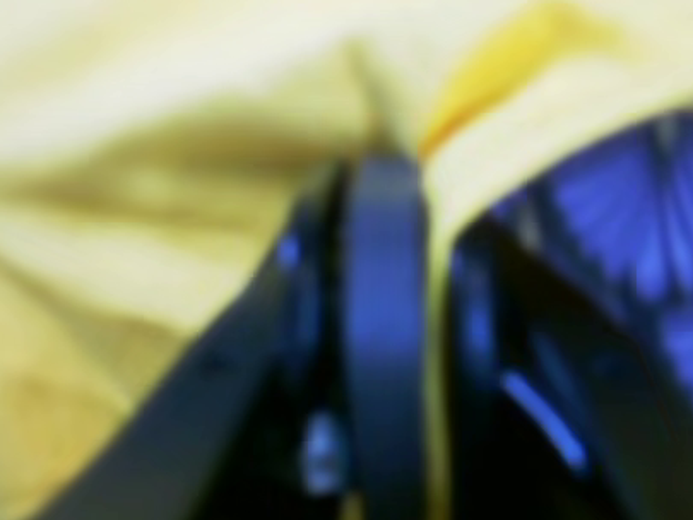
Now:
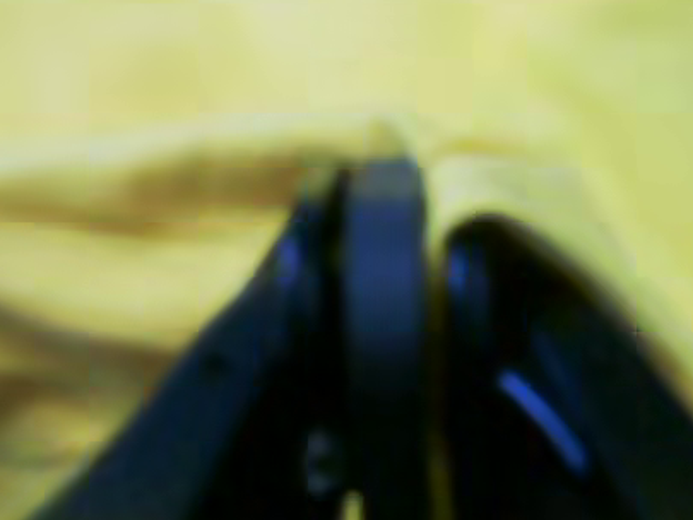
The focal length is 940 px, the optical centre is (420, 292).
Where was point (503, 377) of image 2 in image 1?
on the gripper
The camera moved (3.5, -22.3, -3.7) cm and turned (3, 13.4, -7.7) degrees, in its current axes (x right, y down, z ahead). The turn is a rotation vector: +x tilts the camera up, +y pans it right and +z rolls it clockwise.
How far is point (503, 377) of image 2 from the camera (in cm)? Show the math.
Match in image 1: it moves with the camera, so can't triangulate
Estimated depth ≈ 9.2 cm
